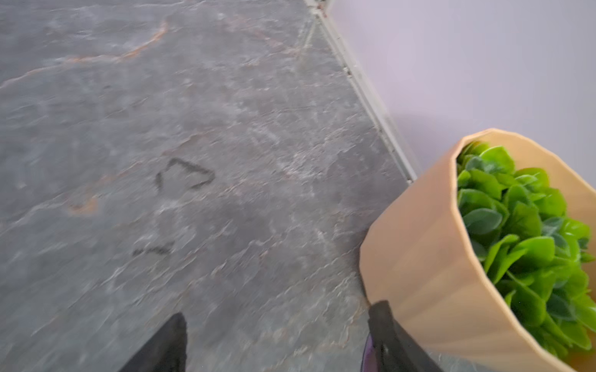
Which of these is closer to the viewer: the surface at <179, 51> or the surface at <43, 129>? The surface at <43, 129>
Need depth of the surface at <463, 353> from the camera. In cm, please. Around 15.4 cm
Judging from the image, how far is the surface at <463, 353> from the surface at <179, 51> (cm)? Around 34.3 cm
Could you estimate how far the surface at <314, 0> is from the camera (cm)? Around 44.3 cm
How much distance separates the camera from the surface at <321, 356> (cm)? Around 19.5 cm
What distance separates the surface at <201, 153> from the camera (cm)? Around 23.3 cm
For this image, determine the depth of the surface at <45, 229>. In cm, please. Around 17.0 cm
